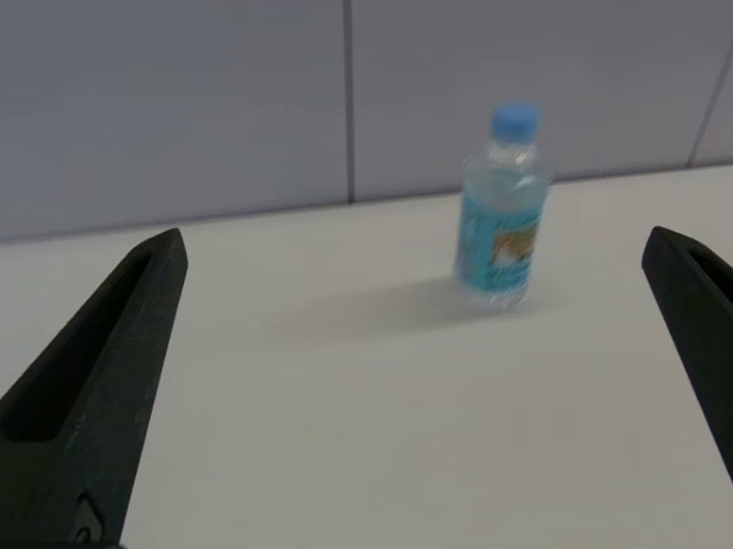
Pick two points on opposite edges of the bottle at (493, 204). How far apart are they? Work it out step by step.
True size: about 6.1 cm
Edges: (461, 202), (541, 209)
Apparent size = sqrt((541 - 461)^2 + (209 - 202)^2) = 80 px
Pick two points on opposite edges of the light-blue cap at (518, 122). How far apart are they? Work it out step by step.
True size: about 3.2 cm
Edges: (492, 120), (538, 124)
Apparent size = sqrt((538 - 492)^2 + (124 - 120)^2) = 46 px
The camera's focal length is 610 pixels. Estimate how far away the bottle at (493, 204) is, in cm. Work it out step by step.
Distance = focal length * true size / apparent size = 610 * 6.1 / 80 = 46.5 cm
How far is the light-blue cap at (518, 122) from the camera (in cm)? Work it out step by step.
Distance = focal length * true size / apparent size = 610 * 3.2 / 46 = 42.4 cm
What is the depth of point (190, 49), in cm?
52.3
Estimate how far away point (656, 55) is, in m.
0.612
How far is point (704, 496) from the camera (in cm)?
39.2
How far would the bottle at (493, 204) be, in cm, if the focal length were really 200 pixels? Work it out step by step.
Distance = focal length * true size / apparent size = 200 * 6.1 / 80 = 15.2 cm
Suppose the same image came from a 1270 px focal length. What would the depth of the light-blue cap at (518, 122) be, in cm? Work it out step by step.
Distance = focal length * true size / apparent size = 1270 * 3.2 / 46 = 88.3 cm
